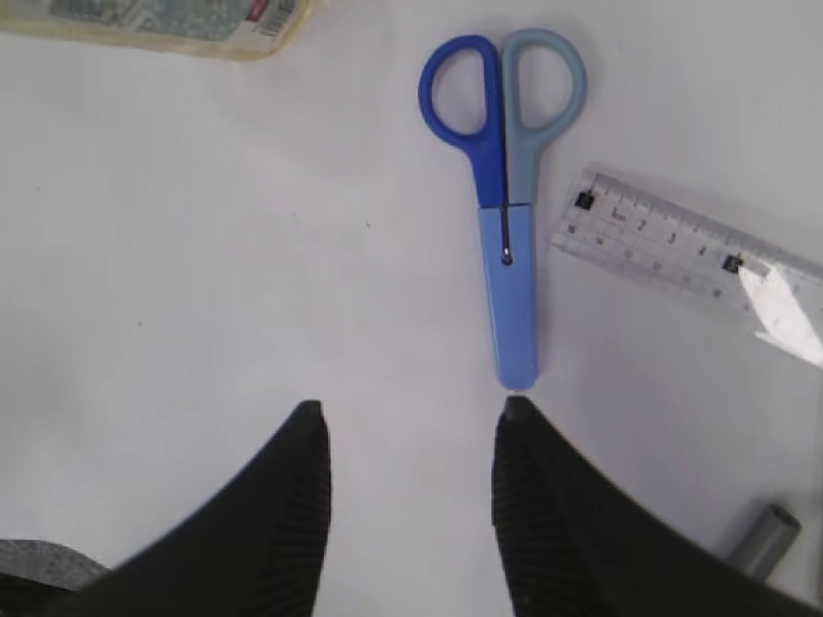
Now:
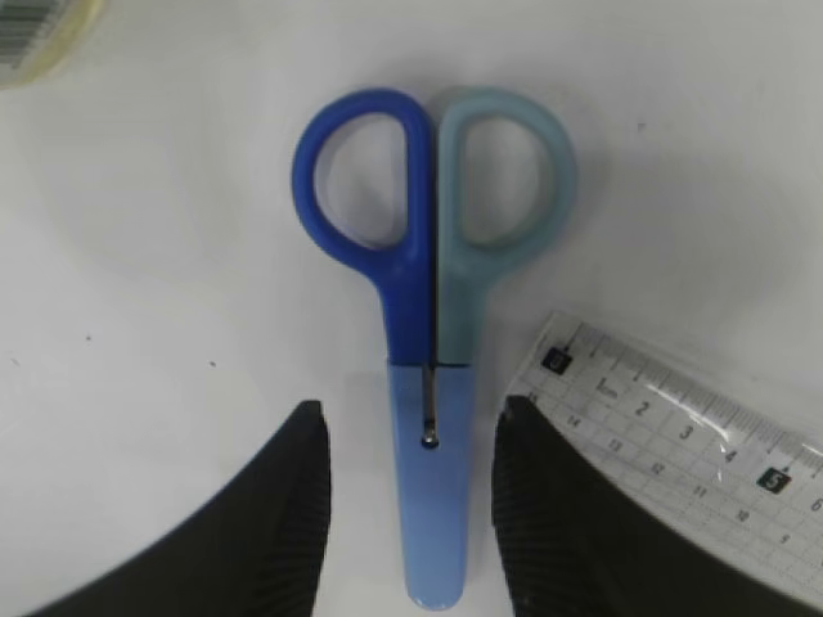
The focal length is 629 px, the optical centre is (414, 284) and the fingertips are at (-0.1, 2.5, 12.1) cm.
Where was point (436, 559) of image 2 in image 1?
[517, 346]
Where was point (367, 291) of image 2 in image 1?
[464, 162]
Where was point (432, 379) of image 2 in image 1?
[506, 216]
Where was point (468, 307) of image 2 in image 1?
[526, 166]
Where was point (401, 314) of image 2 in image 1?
[485, 174]
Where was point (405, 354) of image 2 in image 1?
[488, 200]
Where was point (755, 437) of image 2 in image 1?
[716, 235]
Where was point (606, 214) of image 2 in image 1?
[607, 98]
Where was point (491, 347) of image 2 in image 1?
[543, 198]
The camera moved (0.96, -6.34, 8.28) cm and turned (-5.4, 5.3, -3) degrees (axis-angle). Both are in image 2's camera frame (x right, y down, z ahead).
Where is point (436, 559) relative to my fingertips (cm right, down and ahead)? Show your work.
Same point in image 1: (517, 346)
Lens distortion: small
With the camera's turn undone = (517, 346) rotated by (5.4, -5.3, 3) degrees = (456, 290)
Parallax in y = 290 - 559 = -269 px
Pixels from centre = 290 - 284 = 6 px
Depth = (focal length · move down - pixels from centre · move ahead) / parallax = (629 · (-6.34) - 6 · 8.28) / (-269) = (-3987.86 - 49.68) / (-269) = -4037.54 / (-269) = 15.0 cm
Right of the camera = (x - centre x) · depth / focal length = (436 - 414) · 15.0 / 629 = 0.5 cm
Down from the camera = (y - centre y) · depth / focal length = (559 - 284) · 15.0 / 629 = 6.6 cm
From the fingertips = (right, down, depth) - fingertips = (0.5, 6.6, 15.0) - (-0.1, 2.5, 12.1) = (0.6, 4.1, 2.9) cm
Between the fingers? no
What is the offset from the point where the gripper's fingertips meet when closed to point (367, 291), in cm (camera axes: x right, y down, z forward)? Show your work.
Same point in image 1: (464, 162)
Lens distortion: small
With the camera's turn undone = (464, 162) rotated by (5.4, -5.3, 3) degrees = (414, 101)
Parallax in y = 101 - 291 = -190 px
Pixels from centre = 101 - 284 = -183 px
Depth = (focal length · move down - pixels from centre · move ahead) / parallax = (629 · (-6.34) - (-183) · 8.28) / (-190) = (-3987.86 - (-1515.24)) / (-190) = -2472.62 / (-190) = 13.0 cm
Right of the camera = (x - centre x) · depth / focal length = (367 - 414) · 13.0 / 629 = -1.0 cm
Down from the camera = (y - centre y) · depth / focal length = (291 - 284) · 13.0 / 629 = 0.1 cm
From the fingertips = (right, down, depth) - fingertips = (-1.0, 0.1, 13.0) - (-0.1, 2.5, 12.1) = (-0.9, -2.4, 0.9) cm
Between the fingers? no
